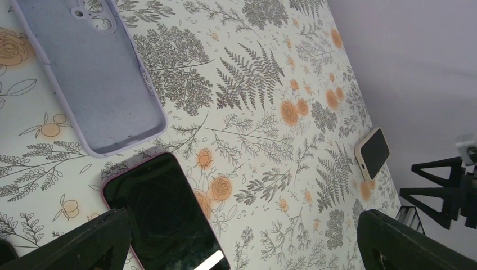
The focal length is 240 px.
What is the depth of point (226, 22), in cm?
33.8
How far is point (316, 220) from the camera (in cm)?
36.9
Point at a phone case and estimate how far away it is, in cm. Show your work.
Position in the image: (80, 39)
Edge pixels: (51, 84), (133, 43)
Size in pixels = √((133 − 51)² + (84 − 43)²) = 92 px
Real size ≈ 8.3 cm
Distance from the camera = focal length × real size ÷ size in pixels = 240 × 8.3 ÷ 92 = 21.7 cm
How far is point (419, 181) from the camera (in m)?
0.597
